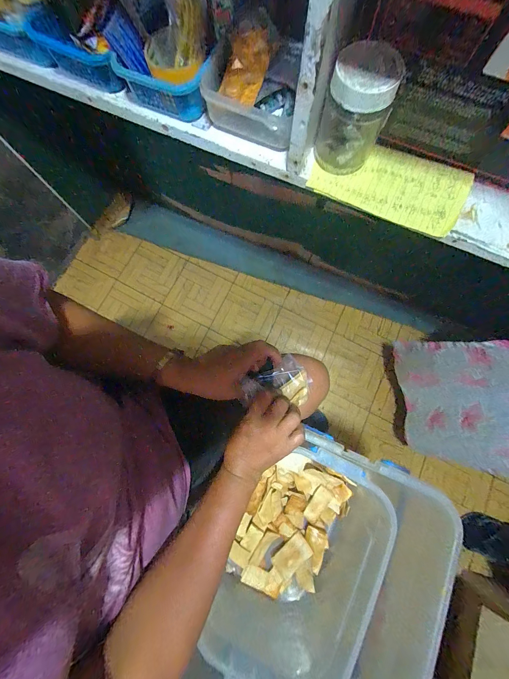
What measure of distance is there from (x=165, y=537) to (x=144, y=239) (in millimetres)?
1089

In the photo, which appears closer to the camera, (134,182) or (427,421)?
(427,421)

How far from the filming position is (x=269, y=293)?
1.011 meters

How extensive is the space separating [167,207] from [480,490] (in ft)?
4.894

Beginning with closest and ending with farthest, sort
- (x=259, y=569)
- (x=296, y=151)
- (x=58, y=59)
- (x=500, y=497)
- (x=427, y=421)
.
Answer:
(x=296, y=151) → (x=58, y=59) → (x=259, y=569) → (x=427, y=421) → (x=500, y=497)

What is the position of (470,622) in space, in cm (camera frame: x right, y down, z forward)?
(55.7, 73.1, 67.4)

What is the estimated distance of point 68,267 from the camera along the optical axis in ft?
3.503

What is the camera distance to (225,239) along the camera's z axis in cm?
104.2

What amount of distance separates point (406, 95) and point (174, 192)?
0.836 metres

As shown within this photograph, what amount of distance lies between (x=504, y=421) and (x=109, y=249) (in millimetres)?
1347

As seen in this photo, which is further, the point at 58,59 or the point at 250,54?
the point at 58,59

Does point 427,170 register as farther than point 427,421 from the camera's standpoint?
No

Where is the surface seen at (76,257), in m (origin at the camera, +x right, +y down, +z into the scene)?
(-0.722, -0.332, 1.059)

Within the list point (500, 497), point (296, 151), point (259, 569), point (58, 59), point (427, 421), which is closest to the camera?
point (296, 151)

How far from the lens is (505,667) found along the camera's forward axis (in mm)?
585

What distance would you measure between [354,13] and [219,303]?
2.708ft

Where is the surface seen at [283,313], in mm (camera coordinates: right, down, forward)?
(113, -100, 1004)

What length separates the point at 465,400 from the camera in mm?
638

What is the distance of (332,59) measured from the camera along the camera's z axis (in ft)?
0.882

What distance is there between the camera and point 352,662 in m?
0.379

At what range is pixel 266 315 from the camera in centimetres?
101.7

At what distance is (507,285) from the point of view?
2.545ft

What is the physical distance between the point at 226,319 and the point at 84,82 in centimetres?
71.7
